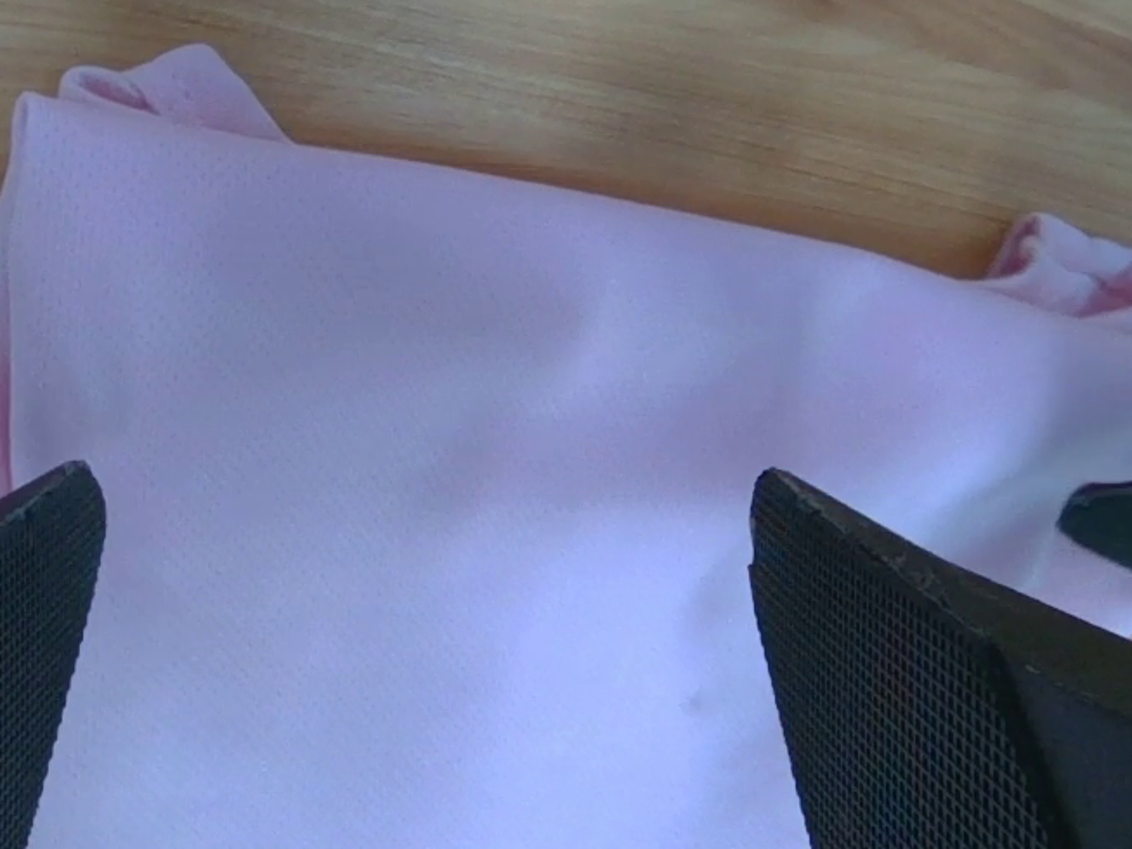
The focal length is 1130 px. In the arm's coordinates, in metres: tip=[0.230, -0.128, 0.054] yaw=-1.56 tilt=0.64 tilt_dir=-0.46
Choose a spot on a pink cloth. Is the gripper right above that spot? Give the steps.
Pink cloth: pixel (423, 387)
Where the gripper would land: (367, 422)
Gap right in the image: about 0.009 m
Gap up in the image: about 0.005 m
Image right, in the arm's axes = (cos(yaw), sin(yaw)) = (cos(-1.56), sin(-1.56)) = (0.011, -1.000)
Image up, in the arm's axes = (-sin(yaw), cos(yaw)) = (1.000, 0.011)
Move = gap right * image right + gap up * image up = 0.009 * (0.011, -1.000) + 0.005 * (1.000, 0.011) = (0.005, -0.009) m
Goal = tip + move = (0.230, -0.128) + (0.005, -0.009) = (0.235, -0.137) m
Distance to move = sqrt(0.005^2 + (-0.009)^2) = 0.010 m
Lined up (within 0.02 m)? 0.010 < 0.02, so yes
